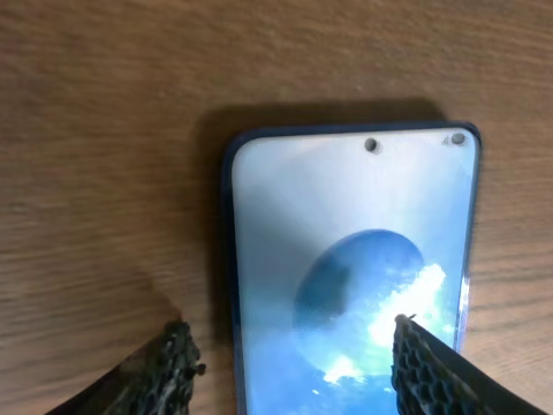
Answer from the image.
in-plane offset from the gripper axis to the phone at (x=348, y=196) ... right by 1.4 cm / up by 3.5 cm
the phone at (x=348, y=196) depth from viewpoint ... 9.0 cm
